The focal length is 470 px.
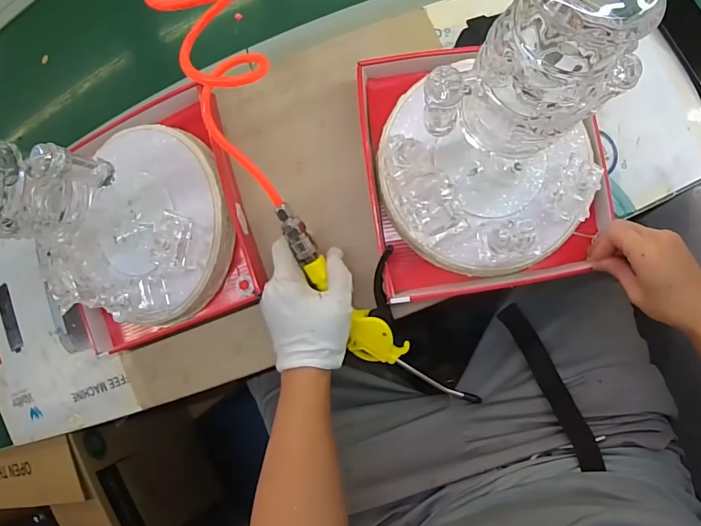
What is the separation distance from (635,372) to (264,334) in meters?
0.397

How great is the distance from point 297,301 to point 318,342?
0.138ft

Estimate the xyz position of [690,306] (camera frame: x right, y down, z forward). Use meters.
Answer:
(0.274, 0.044, 0.315)

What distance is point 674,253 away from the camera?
1.072 ft

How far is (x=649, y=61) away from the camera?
42.9cm

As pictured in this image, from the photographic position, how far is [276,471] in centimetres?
35.8

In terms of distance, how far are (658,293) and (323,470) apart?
0.314 metres

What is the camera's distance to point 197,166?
461 millimetres

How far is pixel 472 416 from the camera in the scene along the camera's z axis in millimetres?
462

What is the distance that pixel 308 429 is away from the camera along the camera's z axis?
1.256ft

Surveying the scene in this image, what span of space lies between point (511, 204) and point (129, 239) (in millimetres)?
391

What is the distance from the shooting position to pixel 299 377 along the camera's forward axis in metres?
0.435

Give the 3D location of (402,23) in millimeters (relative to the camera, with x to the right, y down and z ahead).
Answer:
(48, -263, 472)

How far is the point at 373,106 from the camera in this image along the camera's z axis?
18.29 inches

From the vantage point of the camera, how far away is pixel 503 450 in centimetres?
41.3

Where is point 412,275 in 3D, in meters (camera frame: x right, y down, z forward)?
(0.062, 0.013, 0.476)
